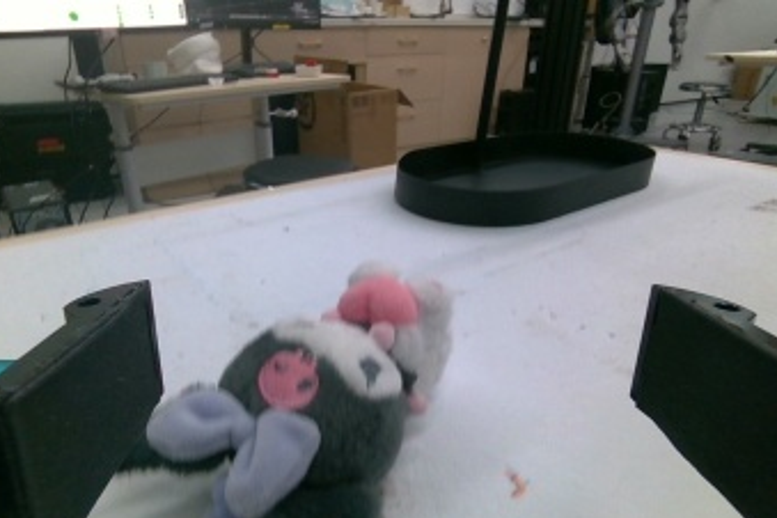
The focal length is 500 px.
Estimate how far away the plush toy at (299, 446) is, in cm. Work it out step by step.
True size ≈ 6.2 cm
Endpoints: (220, 378), (379, 514)
Size in pixels = √((379 - 220)² + (514 - 378)²) = 209 px
Depth = focal length × true size / size in pixels = 500 × 6.2 / 209 = 14.8 cm
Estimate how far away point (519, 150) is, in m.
0.589
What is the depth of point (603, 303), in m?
0.285
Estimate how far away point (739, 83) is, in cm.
333.6
